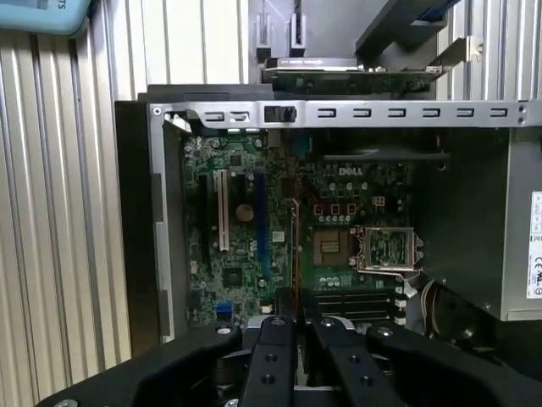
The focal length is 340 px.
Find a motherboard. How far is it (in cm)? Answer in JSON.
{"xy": [281, 215], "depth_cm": 37.3}
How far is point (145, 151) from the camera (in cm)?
20.7
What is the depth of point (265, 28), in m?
0.346
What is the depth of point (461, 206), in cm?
28.7
